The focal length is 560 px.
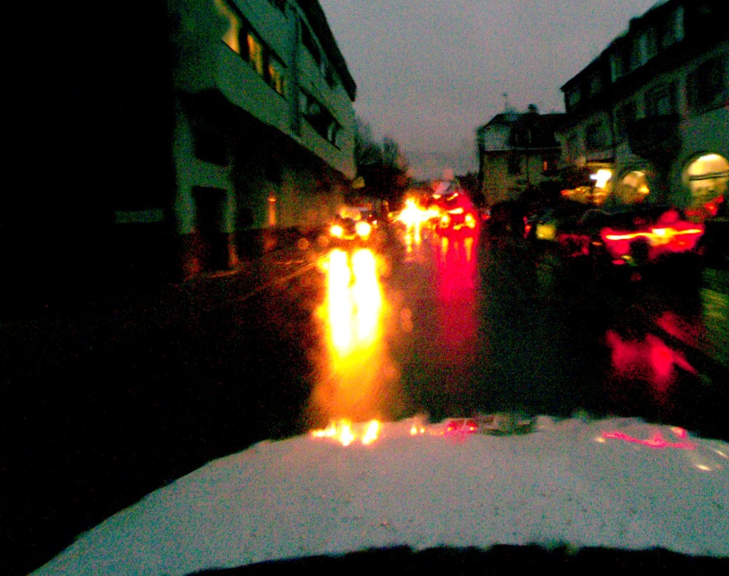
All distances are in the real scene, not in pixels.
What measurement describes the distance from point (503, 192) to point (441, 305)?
4233 cm

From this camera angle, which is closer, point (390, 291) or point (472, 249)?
point (390, 291)

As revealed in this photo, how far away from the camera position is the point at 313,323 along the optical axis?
808 cm

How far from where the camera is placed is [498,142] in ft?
160

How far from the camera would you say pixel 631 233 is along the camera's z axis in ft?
29.5

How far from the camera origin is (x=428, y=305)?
28.4ft

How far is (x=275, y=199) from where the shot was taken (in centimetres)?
2225

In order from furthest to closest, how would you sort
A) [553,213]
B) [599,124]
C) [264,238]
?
[599,124], [264,238], [553,213]

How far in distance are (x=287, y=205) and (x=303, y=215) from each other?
346 centimetres

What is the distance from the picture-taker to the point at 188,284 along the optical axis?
549 inches

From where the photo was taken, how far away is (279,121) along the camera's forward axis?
19087mm

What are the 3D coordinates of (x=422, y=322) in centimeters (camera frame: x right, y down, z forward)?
(79, 45, 760)

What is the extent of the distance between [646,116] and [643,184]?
10.1ft

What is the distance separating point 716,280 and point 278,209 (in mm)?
17213

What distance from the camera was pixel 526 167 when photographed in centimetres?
4802

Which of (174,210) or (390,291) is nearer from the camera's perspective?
(390,291)

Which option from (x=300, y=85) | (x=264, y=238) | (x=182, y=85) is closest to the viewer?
(x=182, y=85)

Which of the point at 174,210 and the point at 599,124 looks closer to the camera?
the point at 174,210

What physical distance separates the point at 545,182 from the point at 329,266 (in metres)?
30.3

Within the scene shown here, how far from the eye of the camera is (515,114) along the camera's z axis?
166 ft

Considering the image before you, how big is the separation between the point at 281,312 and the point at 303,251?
2287mm

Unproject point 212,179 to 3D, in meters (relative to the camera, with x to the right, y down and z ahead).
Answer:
(-3.89, -2.86, 15.67)

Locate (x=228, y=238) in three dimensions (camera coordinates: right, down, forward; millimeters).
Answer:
(-3700, -1429, 16850)
